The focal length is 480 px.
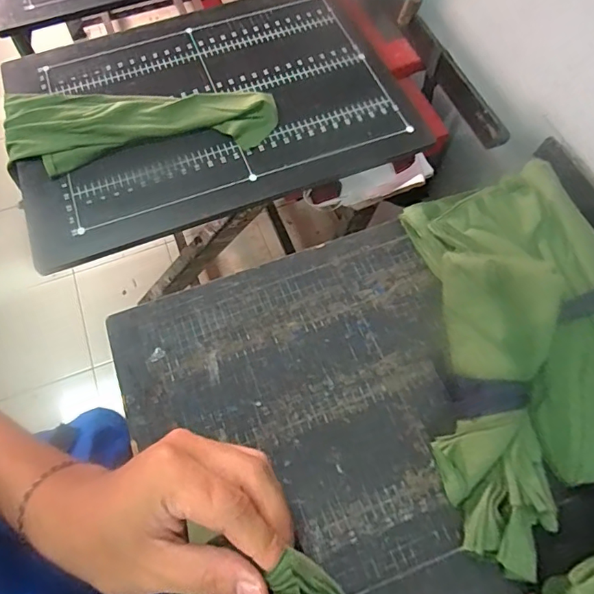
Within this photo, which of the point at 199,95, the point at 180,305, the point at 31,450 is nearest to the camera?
the point at 31,450

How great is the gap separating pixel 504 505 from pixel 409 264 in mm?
265

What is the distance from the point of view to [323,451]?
57.8cm

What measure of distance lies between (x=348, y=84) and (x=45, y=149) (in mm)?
472

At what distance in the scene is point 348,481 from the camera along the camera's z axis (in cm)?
57.3

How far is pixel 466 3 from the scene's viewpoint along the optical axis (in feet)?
2.48

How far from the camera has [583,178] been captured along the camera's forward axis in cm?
70.6

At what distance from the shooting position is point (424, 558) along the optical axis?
0.56 metres

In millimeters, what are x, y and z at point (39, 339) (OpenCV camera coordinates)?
(-788, 122, 1419)

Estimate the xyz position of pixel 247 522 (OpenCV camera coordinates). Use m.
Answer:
(-0.028, 0.105, 0.260)

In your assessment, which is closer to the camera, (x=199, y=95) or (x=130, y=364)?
(x=130, y=364)

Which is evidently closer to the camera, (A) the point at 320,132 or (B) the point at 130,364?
(B) the point at 130,364

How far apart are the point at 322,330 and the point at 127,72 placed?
500 mm

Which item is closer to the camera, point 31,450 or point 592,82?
point 31,450

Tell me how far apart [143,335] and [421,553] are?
366mm

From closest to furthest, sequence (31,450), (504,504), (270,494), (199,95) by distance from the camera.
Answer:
(270,494) → (31,450) → (504,504) → (199,95)

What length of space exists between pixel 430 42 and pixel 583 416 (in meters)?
0.53

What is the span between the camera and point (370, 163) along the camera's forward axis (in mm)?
701

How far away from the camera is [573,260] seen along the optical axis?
0.59 meters

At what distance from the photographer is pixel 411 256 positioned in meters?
0.65

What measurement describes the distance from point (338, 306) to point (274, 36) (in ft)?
1.55

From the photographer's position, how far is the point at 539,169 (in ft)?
2.03

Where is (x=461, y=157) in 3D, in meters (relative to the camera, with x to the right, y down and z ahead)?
(0.313, -0.281, 0.953)
